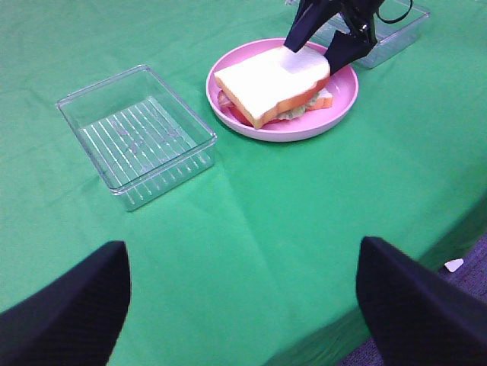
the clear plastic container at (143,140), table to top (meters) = 0.049
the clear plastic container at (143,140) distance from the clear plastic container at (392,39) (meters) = 0.395
